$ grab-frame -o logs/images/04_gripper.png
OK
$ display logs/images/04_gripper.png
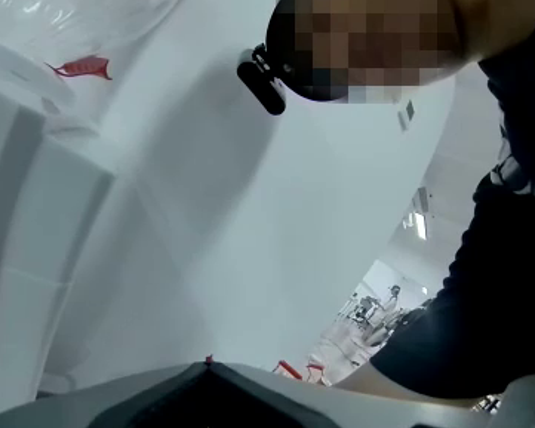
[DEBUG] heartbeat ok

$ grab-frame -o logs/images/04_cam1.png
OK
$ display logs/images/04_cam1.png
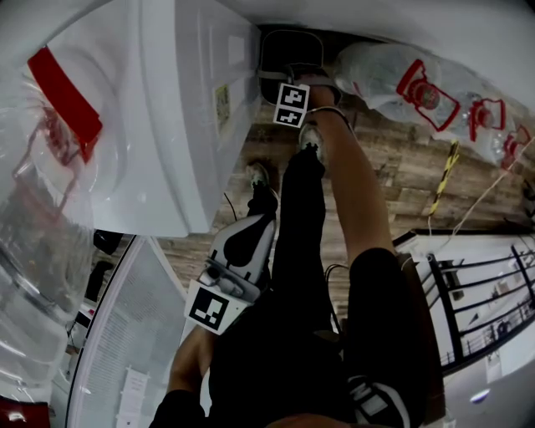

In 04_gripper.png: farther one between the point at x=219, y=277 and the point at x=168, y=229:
point at x=219, y=277
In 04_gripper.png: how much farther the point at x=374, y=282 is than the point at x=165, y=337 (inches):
217.8
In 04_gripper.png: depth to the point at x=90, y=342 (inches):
13.0
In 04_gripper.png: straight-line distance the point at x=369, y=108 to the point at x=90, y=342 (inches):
35.7
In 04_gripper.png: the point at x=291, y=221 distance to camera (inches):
22.0
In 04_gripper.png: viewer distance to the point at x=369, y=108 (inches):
23.9
